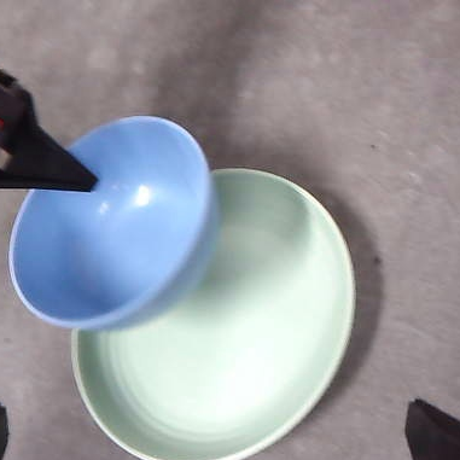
To sit in the horizontal centre of the image, should the blue bowl @ [102, 258] move right or left?
A: left
B: right
Answer: B
For a robot that picked up the green plate @ [198, 386], which way would it carry it to reach the blue bowl @ [102, 258], left or right in the frame?
A: left
B: right
Answer: A
From what you can see on screen, is the blue bowl @ [102, 258] up or down from the green plate @ [198, 386]?
A: down
B: up
Answer: B
